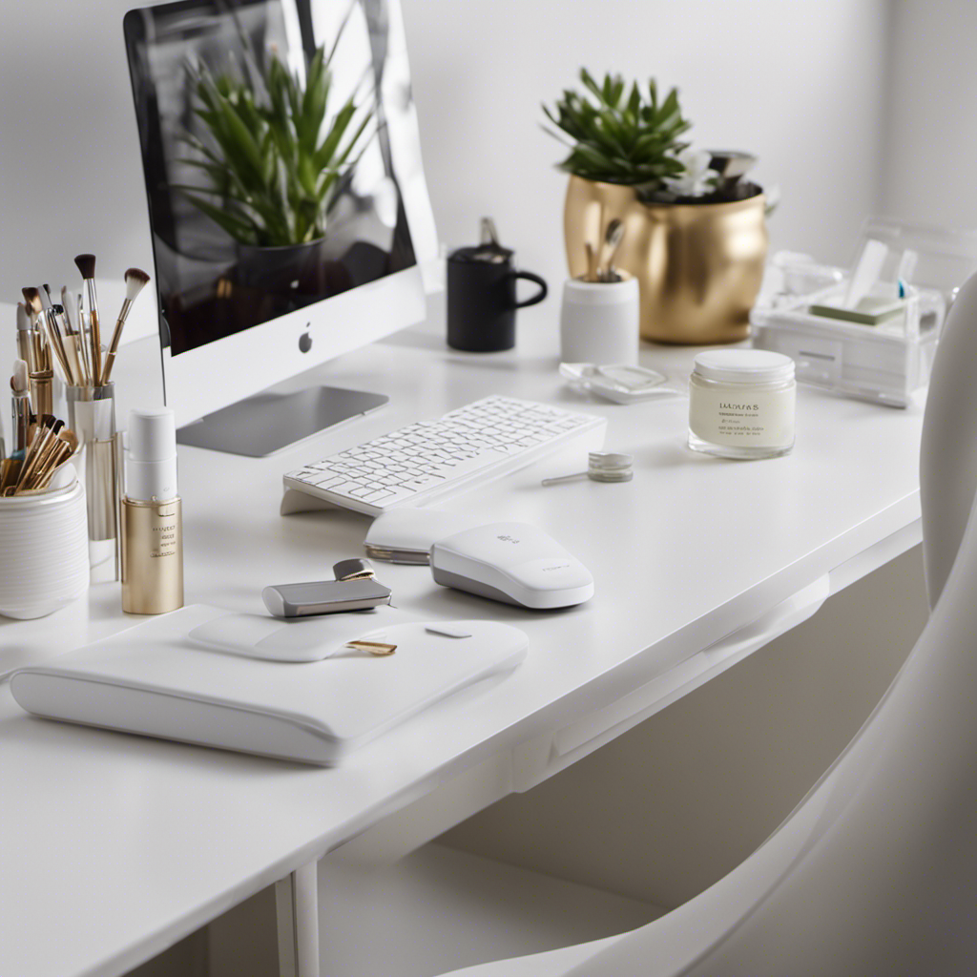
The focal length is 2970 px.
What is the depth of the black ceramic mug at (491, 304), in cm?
243.7
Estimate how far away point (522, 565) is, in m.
1.905
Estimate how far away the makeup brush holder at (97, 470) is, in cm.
193.2
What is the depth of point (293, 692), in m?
1.767
